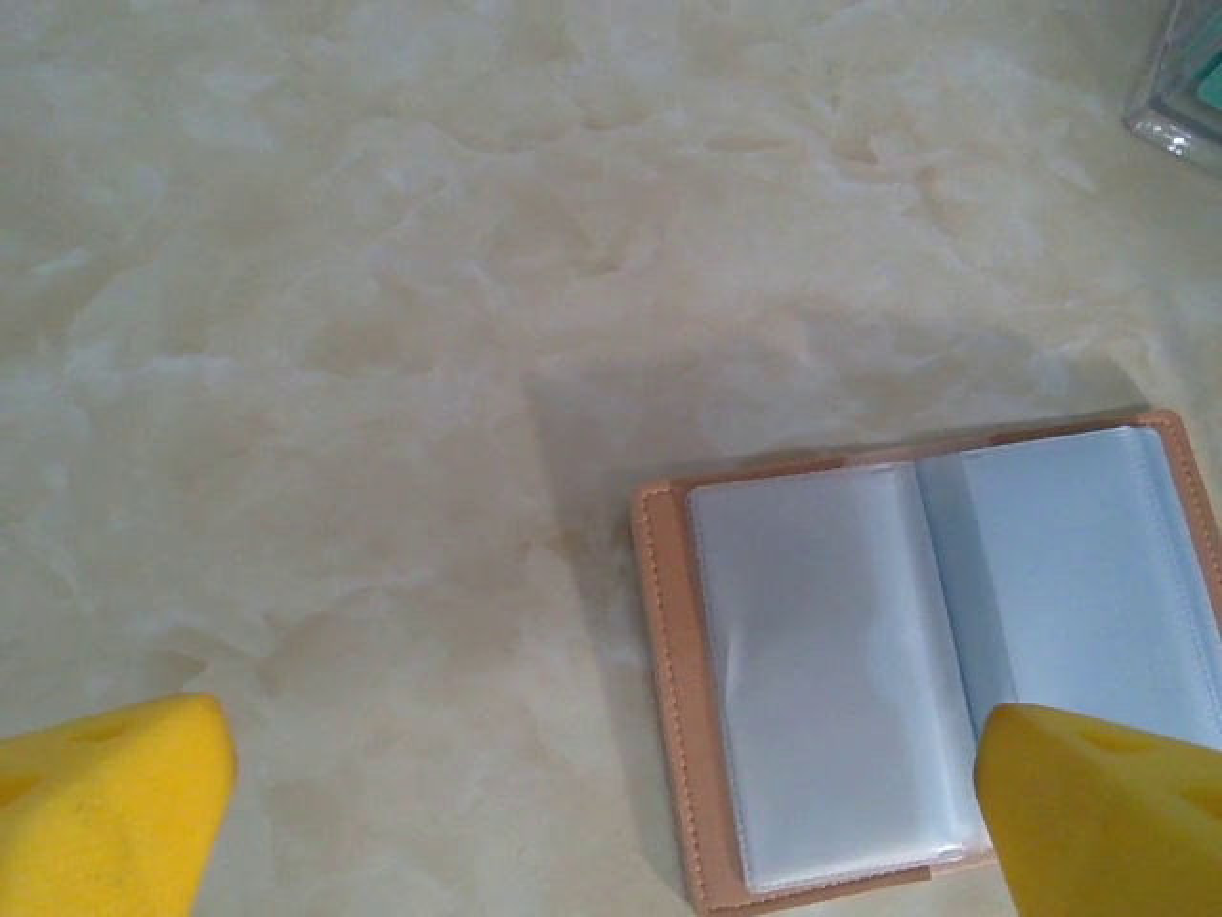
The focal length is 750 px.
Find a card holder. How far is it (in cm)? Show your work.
Location: (846, 606)
Edges: (912, 450), (974, 860)
Size in the image = sqrt((974 - 912)**2 + (860 - 450)**2) = 415 px
Real size ~ 10.2 cm
Depth = focal length * real size / size in the image = 750 * 10.2 / 415 = 18.4 cm
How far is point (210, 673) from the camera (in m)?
0.176
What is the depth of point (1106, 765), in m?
0.073
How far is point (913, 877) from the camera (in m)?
0.178
